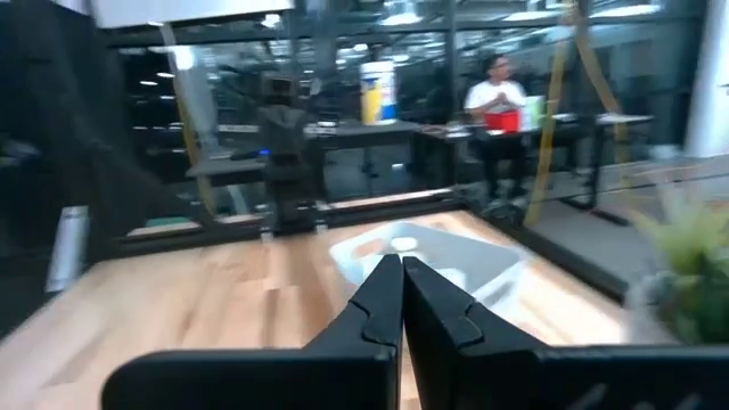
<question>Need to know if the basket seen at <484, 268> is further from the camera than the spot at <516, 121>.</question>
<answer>no</answer>
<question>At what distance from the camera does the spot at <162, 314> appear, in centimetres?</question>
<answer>Maybe 49.6cm.</answer>
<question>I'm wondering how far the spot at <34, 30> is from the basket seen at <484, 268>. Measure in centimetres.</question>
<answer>~79.1cm</answer>
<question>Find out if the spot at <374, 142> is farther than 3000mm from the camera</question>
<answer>no</answer>
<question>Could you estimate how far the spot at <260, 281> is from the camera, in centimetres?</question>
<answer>The depth is 56.9cm.</answer>
